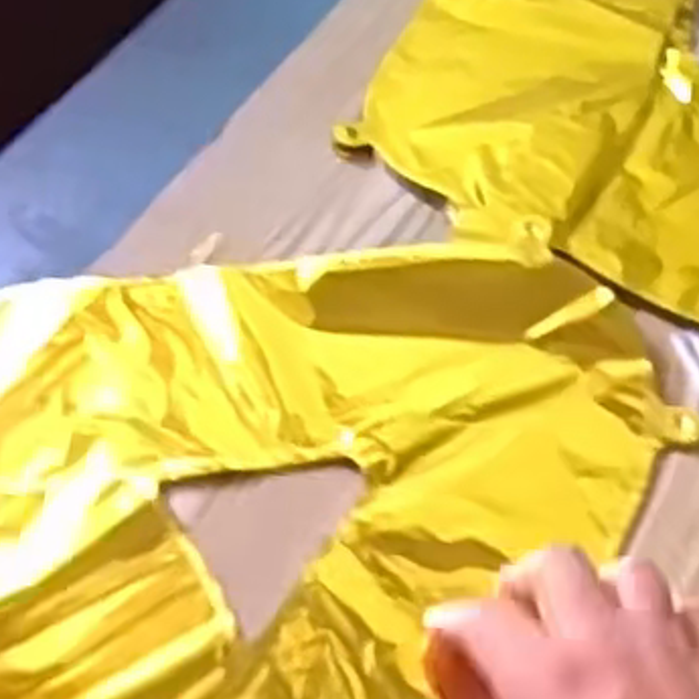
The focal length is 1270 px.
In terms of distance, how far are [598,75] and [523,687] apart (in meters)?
0.353

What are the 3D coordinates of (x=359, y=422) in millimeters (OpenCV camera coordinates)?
(4, 28, 501)

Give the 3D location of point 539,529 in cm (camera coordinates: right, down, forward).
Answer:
(6.9, 6.5, 46.0)

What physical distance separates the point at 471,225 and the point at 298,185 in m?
0.090

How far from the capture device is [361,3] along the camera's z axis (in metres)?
0.689

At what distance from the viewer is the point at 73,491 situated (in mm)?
492

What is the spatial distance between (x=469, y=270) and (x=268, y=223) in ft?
0.329

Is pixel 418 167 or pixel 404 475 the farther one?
pixel 418 167

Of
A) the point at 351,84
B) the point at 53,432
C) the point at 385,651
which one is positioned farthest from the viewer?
the point at 351,84

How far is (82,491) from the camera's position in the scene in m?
0.491

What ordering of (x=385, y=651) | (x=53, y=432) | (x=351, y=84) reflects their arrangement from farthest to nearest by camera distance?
(x=351, y=84), (x=53, y=432), (x=385, y=651)

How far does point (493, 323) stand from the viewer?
0.522 meters

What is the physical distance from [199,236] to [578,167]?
6.88 inches

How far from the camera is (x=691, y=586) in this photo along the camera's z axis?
1.470 ft

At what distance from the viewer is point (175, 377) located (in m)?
0.519

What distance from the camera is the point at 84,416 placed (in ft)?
1.673

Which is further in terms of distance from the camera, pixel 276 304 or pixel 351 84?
pixel 351 84

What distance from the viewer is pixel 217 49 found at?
676 millimetres

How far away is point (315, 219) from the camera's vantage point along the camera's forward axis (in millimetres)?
581

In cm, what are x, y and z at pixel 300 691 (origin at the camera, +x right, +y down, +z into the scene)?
(-1.6, 11.5, 43.5)

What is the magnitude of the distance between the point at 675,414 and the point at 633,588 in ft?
0.360

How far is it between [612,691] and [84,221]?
1.235 feet

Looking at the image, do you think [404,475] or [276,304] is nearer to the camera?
[404,475]
